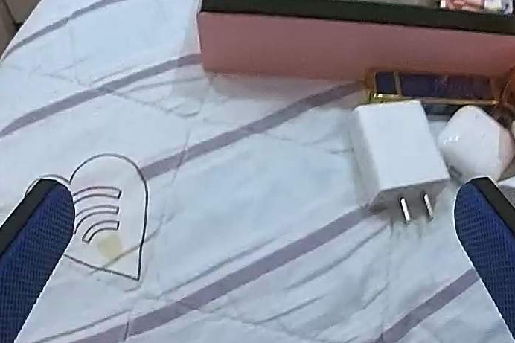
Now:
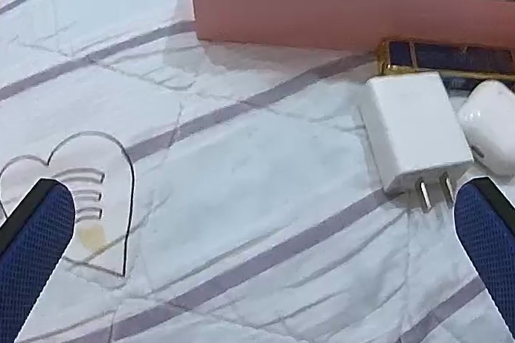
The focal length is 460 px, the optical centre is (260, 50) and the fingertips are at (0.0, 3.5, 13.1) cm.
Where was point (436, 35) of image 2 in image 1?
[419, 65]
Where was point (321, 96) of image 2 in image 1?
[314, 122]
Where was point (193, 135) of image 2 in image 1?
[199, 156]
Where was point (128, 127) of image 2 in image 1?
[142, 150]
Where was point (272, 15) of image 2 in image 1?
[269, 50]
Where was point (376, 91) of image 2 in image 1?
[362, 118]
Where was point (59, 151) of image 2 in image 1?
[80, 171]
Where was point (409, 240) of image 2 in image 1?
[391, 249]
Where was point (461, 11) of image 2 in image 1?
[443, 44]
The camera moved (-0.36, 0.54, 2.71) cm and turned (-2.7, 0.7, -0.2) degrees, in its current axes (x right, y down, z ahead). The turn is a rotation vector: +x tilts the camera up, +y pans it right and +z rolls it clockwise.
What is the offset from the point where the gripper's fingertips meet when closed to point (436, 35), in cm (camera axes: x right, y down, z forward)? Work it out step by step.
Same point in image 1: (419, 65)
Lens distortion: too large to triangulate
Depth: about 22.8 cm
Right of the camera: about 9.2 cm
Down from the camera: about -0.8 cm
From the fingertips = (right, down, depth) - fingertips = (9.2, -0.8, 22.8) - (0.0, 3.5, 13.1) = (9.2, -4.3, 9.7) cm
Is that point where the fingertips would close? no
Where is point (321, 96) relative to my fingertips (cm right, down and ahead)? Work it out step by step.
Same point in image 1: (314, 122)
Lens distortion: small
Without the rotation = (314, 122) rotated by (2.7, -0.7, 0.2) degrees = (308, 100)
Parallax in x = 308 - 321 = -13 px
Pixels from centre = 308 - 260 = 48 px
Depth = (focal length * move right - pixels from centre * move ahead) / parallax = (460 * (-0.36) - 48 * 2.71) / (-13) = (-165.6 - 130.08) / (-13) = -295.68 / (-13) = 22.7 cm
Right of the camera = (x - centre x) * depth / focal length = (321 - 260) * 22.7 / 460 = 3.0 cm
Down from the camera = (y - centre y) * depth / focal length = (96 - 50) * 22.7 / 460 = 2.3 cm
From the fingertips = (right, down, depth) - fingertips = (3.0, 2.3, 22.7) - (0.0, 3.5, 13.1) = (3.0, -1.2, 9.6) cm
Is that point where the fingertips would close? no
